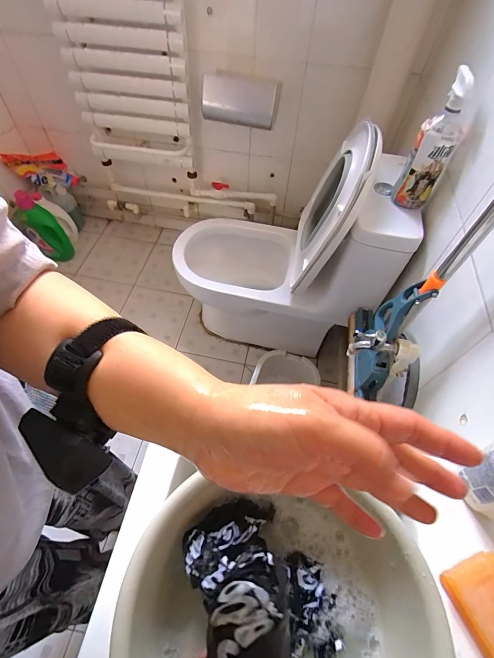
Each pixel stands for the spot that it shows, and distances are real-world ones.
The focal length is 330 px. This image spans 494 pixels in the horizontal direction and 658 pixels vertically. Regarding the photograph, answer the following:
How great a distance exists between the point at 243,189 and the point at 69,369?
1.462 m

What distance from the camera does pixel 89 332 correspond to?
0.699 ft

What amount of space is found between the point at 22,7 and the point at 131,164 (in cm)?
59.0

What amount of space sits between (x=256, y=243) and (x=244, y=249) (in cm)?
6.4

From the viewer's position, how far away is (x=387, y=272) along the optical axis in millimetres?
843

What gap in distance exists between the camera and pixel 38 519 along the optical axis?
1.066ft

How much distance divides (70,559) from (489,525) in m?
0.637

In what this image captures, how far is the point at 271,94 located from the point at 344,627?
125.5cm

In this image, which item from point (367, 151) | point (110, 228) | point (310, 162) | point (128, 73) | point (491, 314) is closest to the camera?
point (491, 314)

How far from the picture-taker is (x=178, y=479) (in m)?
0.391

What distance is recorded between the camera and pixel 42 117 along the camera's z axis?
141.4 cm

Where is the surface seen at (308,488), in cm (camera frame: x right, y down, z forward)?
(3.8, 9.8, 20.3)

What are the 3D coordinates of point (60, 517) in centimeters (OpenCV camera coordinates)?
(-25.3, 25.5, 43.9)

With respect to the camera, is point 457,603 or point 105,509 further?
point 105,509

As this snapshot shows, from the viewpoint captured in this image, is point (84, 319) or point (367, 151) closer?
point (84, 319)

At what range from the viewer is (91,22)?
1091 millimetres

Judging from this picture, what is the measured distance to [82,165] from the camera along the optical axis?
158.6 cm

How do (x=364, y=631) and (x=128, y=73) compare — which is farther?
(x=128, y=73)

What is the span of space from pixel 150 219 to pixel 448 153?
1.435 meters

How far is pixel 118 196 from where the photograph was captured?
1701 mm

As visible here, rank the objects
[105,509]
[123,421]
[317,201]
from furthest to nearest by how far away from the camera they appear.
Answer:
[317,201] → [105,509] → [123,421]

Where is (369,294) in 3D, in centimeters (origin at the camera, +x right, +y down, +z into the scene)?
(33.4, -9.4, 90.0)

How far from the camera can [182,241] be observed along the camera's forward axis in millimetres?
1156
